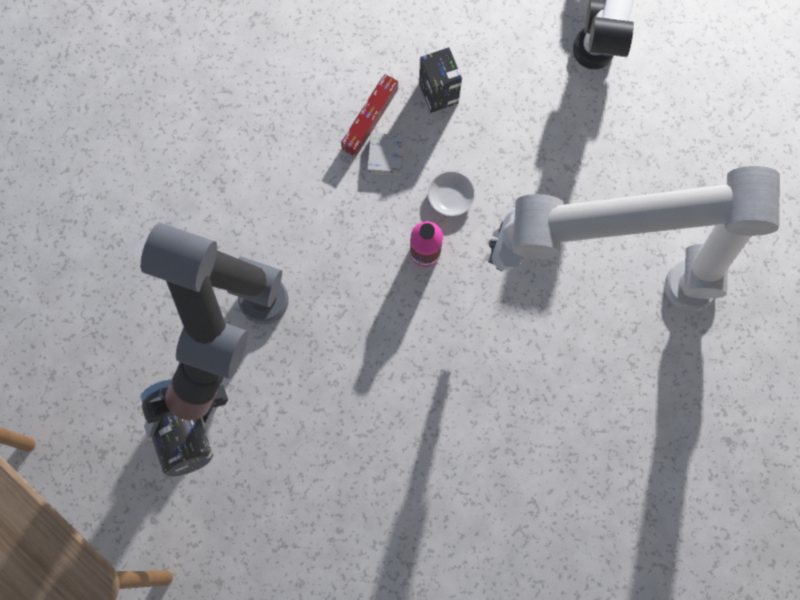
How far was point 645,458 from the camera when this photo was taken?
216.7cm

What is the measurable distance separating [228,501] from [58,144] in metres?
0.834

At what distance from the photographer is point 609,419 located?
2.185 m

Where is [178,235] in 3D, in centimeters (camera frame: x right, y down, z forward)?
(-30.5, -8.9, 151.4)

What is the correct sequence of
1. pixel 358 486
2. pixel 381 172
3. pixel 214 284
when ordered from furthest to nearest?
pixel 381 172
pixel 358 486
pixel 214 284

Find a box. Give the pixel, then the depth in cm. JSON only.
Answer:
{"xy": [440, 79], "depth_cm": 221.8}

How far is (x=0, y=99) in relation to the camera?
233.9 cm

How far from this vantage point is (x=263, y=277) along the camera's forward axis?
2.020m

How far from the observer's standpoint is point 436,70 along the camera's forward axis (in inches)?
87.52

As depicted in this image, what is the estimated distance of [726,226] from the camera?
5.687 ft

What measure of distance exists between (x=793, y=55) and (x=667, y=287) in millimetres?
607

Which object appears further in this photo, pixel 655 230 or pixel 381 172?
pixel 381 172

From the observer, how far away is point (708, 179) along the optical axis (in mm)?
2305

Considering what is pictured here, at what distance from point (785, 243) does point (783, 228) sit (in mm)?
32

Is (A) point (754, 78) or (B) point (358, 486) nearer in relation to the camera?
(B) point (358, 486)

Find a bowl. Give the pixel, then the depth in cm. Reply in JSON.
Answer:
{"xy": [451, 193], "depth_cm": 229.0}

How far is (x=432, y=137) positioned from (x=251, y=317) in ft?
1.774

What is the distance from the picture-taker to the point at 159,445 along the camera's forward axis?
5.984 feet

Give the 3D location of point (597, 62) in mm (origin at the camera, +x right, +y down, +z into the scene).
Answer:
(418, -503, 2330)
